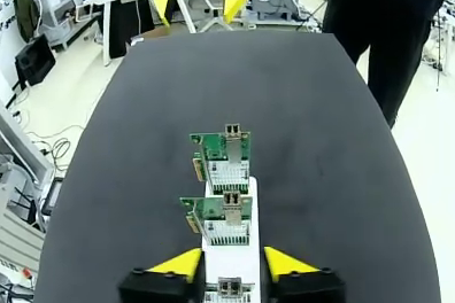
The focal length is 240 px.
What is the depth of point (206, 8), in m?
2.112
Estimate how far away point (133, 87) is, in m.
0.548
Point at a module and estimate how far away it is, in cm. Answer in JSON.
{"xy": [223, 156], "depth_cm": 27.7}
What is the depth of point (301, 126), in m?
0.448
